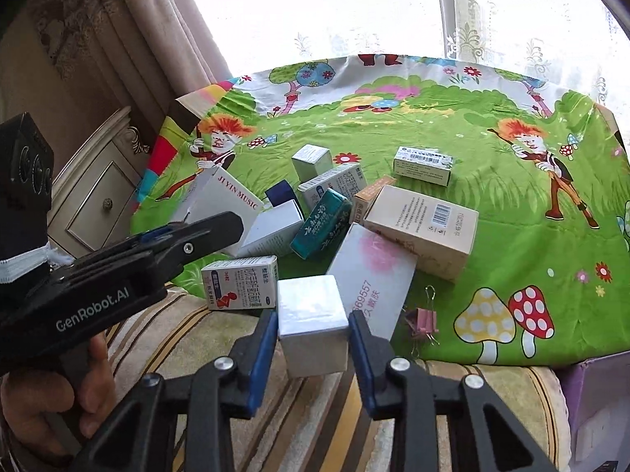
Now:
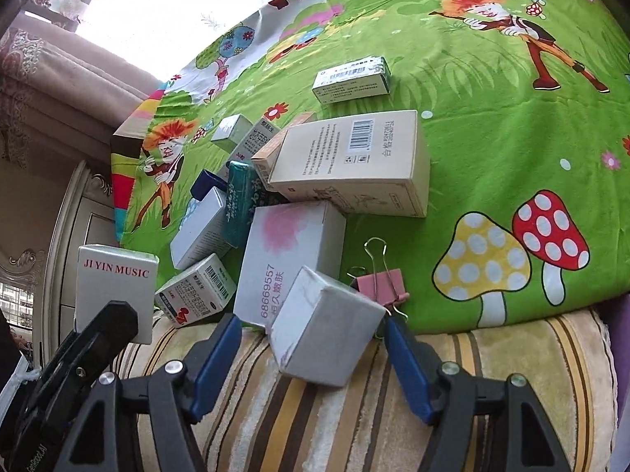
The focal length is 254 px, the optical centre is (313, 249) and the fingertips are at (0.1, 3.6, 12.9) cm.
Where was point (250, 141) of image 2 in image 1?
[342, 178]
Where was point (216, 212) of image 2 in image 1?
[294, 222]
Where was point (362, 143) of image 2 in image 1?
[441, 220]
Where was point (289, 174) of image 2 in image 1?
[384, 221]
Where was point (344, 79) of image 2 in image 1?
[422, 163]
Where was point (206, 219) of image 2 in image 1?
[280, 224]
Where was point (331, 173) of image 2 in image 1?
[417, 233]
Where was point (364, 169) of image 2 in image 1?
[441, 238]
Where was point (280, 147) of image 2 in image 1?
[376, 196]
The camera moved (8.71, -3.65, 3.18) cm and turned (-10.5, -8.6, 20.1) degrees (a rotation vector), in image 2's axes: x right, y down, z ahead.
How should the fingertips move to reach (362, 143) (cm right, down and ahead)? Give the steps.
In image 1: (441, 220)
Lens distortion: too large to triangulate
Depth by eye ≈ 13.7 cm
Right of the camera ≈ 2.8 cm
Down from the camera ≈ -6.2 cm
Offset = (right, down, depth) - fingertips = (2.8, -6.2, 13.7) - (0.1, 3.6, 12.9) = (2.7, -9.8, 0.8) cm
Is that point where the fingertips would close? no
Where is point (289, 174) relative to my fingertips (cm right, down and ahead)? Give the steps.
In image 1: (384, 221)
Lens distortion: small
With the camera's turn undone = (384, 221) rotated by (10.5, 8.6, -20.1) degrees = (407, 138)
Shift in x = 407 - 289 = 118 px
Pixels from centre = 407 - 313 = 94 px
Depth = (focal length · move right - pixels from centre · move ahead) / shift = (254 · 8.71 - 94 · 3.18) / 118 = (2212.34 - 298.92) / 118 = 1913.42 / 118 = 16.2 cm
Right of the camera = (x - centre x) · depth / focal length = (289 - 313) · 16.2 / 254 = -1.5 cm
Down from the camera = (y - centre y) · depth / focal length = (174 - 249) · 16.2 / 254 = -4.8 cm
Offset = (right, down, depth) - fingertips = (-1.5, -4.8, 16.2) - (0.1, 3.6, 12.9) = (-1.6, -8.4, 3.3) cm
Is that point where the fingertips would close? no
